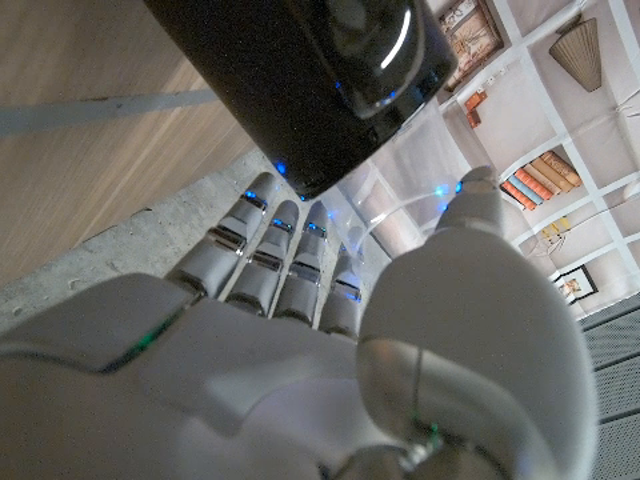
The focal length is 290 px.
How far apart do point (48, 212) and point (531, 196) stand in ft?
2.700

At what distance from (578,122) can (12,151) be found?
2.729 ft

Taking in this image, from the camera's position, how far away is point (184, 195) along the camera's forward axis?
1.759 feet

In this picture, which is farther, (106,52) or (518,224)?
(518,224)

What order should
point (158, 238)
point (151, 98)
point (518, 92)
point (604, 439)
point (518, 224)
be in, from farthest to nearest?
point (604, 439) → point (518, 224) → point (518, 92) → point (158, 238) → point (151, 98)

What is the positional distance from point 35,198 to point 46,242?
3.72 inches

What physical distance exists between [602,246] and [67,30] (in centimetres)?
95.6

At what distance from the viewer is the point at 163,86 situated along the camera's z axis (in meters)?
0.218

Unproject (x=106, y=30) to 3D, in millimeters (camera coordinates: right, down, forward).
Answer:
(-95, -87, 144)

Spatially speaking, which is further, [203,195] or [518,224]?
[518,224]

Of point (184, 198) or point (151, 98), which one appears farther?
point (184, 198)

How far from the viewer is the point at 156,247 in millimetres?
442

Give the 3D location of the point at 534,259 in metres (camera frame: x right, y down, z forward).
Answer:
(0.550, 0.046, 0.709)

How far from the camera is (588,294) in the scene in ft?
2.345

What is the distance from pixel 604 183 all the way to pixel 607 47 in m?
0.256

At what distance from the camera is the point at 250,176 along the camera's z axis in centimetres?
72.9

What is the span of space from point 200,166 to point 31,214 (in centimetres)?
28.4

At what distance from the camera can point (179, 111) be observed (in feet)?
0.890

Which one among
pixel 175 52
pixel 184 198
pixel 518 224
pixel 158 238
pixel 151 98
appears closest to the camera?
pixel 175 52

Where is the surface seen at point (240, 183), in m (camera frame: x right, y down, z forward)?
(-0.174, -0.117, 0.687)

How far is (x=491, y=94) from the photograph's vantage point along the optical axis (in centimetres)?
60.0

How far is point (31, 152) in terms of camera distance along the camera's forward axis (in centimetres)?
17.5

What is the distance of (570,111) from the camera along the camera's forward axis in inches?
22.68
